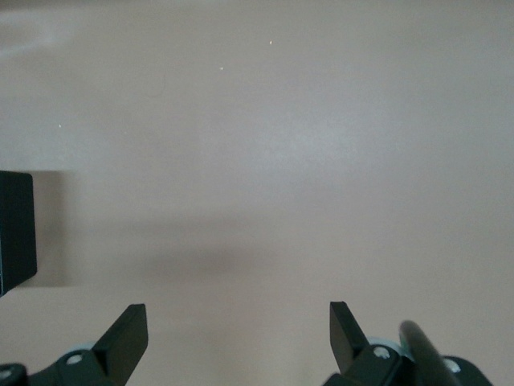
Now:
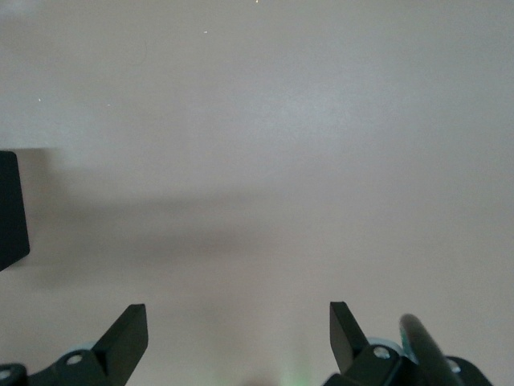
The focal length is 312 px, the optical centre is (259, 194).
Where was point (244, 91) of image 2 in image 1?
[256, 124]
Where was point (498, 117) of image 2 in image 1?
[498, 156]
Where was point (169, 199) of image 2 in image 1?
[178, 225]
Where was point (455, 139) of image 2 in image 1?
[457, 176]
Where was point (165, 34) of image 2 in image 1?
[183, 69]
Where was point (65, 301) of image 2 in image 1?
[67, 323]
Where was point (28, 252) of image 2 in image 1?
[36, 271]
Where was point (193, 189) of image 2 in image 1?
[202, 216]
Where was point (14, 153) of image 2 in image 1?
[30, 175]
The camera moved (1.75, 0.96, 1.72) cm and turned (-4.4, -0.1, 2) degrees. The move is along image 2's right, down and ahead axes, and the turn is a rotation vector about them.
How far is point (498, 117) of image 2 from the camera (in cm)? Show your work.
In image 1: (498, 156)
Lens distortion: small
With the camera's turn undone = (498, 156) rotated by (4.4, 0.1, -2) degrees = (500, 123)
Shift in y = 123 - 117 = 6 px, too small to triangulate
Depth by eye ~ 61.9 cm
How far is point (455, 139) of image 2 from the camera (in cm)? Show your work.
In image 1: (457, 176)
Lens distortion: small
With the camera's turn undone = (457, 176) rotated by (4.4, 0.1, -2) degrees = (458, 145)
Shift in y = 145 - 139 = 6 px, too small to triangulate
Depth by eye ~ 62.6 cm
